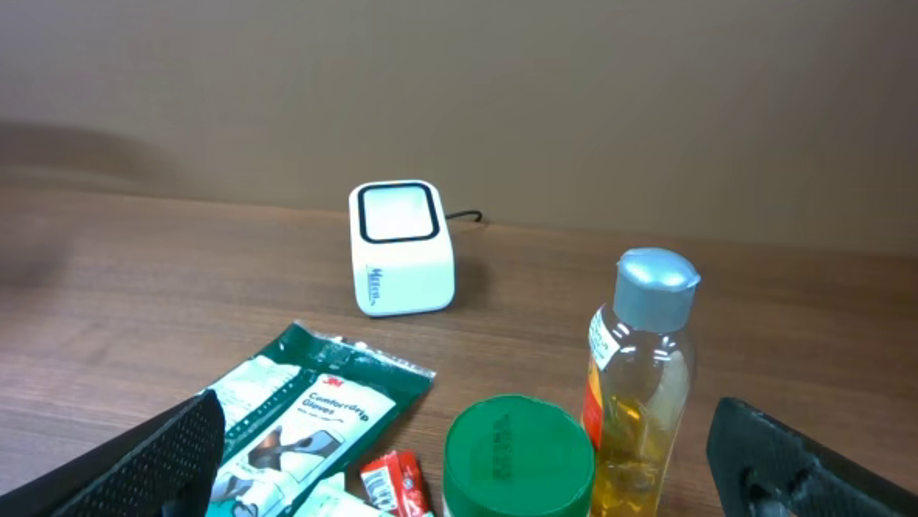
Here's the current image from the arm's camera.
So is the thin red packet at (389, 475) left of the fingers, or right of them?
left
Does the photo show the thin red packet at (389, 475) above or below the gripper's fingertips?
below
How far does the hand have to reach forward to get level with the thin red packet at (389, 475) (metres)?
roughly 0.135 m
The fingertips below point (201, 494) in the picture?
no
